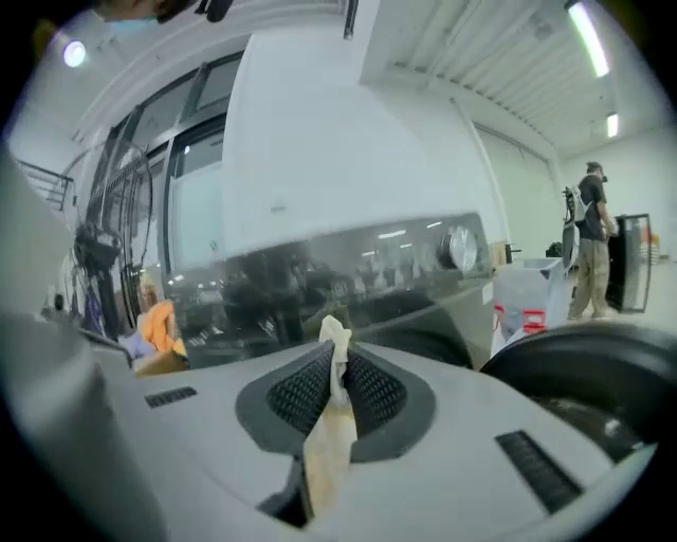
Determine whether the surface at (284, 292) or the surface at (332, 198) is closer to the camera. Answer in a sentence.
The surface at (284, 292) is nearer.
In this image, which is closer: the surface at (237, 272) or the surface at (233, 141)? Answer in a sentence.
The surface at (237, 272) is nearer the lens.
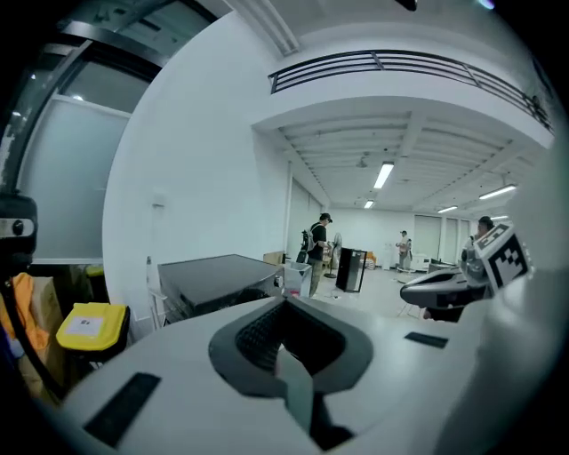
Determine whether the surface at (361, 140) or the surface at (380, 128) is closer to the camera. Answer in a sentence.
The surface at (380, 128) is nearer.
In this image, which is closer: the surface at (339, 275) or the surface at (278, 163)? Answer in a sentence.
The surface at (278, 163) is nearer the lens.
